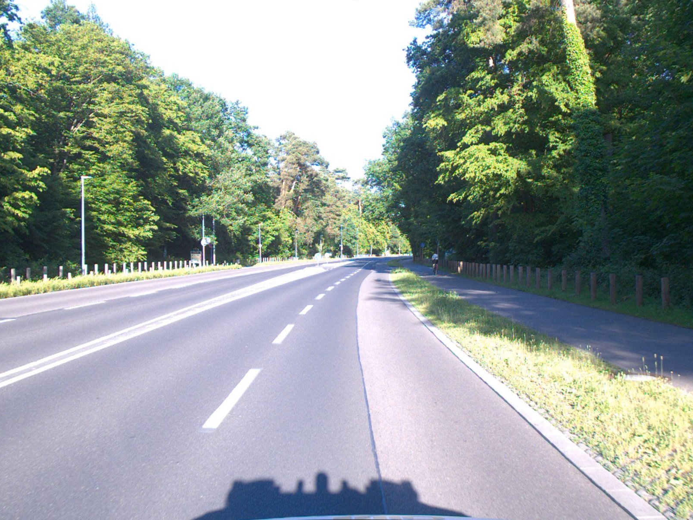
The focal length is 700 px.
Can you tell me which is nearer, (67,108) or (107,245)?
(67,108)

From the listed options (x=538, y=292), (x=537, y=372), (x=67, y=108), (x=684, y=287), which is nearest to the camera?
(x=537, y=372)

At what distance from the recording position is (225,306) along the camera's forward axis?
19.2 meters

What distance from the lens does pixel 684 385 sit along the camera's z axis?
7.84m

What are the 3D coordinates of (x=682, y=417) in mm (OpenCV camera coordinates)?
(3014, 1342, 6255)

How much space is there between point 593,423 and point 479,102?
34001mm

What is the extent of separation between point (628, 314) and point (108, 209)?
132ft

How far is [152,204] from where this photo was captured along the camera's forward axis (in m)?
62.7

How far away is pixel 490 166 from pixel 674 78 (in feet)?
68.0

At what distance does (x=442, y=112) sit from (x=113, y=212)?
80.8ft

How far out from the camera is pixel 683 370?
8.85 meters

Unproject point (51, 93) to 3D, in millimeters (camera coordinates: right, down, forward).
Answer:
(-19177, -10296, 45593)

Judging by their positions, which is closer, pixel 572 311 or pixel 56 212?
pixel 572 311

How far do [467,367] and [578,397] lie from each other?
8.00 ft

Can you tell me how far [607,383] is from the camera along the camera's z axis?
7.69 metres

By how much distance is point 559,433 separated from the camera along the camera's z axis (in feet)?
20.3

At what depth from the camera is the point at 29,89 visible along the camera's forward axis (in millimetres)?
38637

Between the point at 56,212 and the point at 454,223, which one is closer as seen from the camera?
the point at 56,212

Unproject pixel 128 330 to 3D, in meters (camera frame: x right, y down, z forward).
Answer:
(-4.11, 1.27, 13.25)

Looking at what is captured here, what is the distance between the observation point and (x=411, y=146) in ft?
176

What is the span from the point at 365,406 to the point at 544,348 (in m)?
4.94

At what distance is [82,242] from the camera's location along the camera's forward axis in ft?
153

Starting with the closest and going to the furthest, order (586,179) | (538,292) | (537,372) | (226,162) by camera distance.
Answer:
(537,372), (538,292), (586,179), (226,162)
